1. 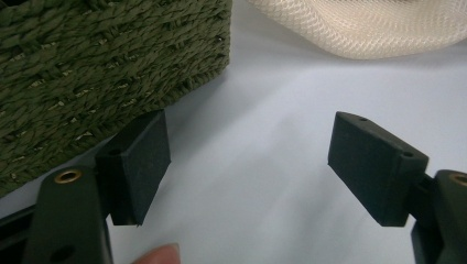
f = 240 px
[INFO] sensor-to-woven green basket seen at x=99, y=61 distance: 9 centimetres
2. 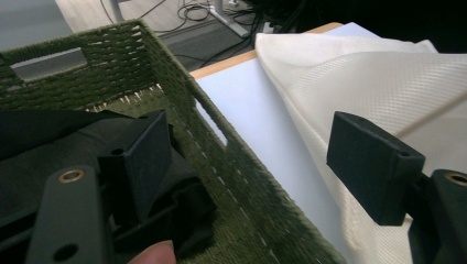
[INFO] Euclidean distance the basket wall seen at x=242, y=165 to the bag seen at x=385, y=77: 19 centimetres
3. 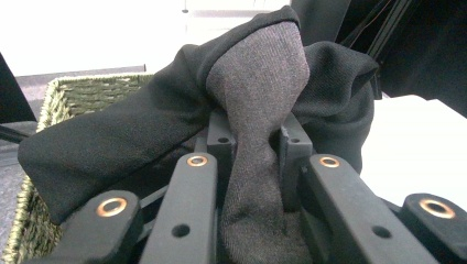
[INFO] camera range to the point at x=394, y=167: 39 centimetres
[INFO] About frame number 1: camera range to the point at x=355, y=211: 12 centimetres
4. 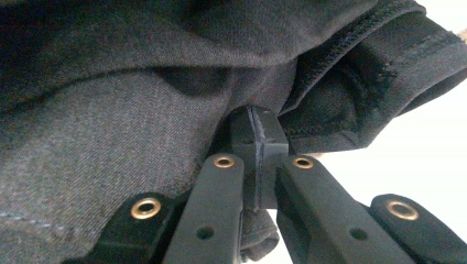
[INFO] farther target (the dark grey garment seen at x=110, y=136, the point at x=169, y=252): the dark grey garment seen at x=110, y=136
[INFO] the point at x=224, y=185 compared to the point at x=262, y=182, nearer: the point at x=224, y=185
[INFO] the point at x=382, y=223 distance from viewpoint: 6 centimetres
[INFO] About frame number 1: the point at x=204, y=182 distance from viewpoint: 12 centimetres
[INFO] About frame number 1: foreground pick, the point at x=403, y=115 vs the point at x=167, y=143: the point at x=167, y=143
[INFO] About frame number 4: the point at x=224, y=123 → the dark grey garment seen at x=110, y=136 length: 5 centimetres
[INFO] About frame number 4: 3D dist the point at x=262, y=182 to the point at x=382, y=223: 4 centimetres
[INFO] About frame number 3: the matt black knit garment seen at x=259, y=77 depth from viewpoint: 9 centimetres
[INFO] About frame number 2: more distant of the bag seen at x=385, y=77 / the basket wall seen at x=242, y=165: the bag
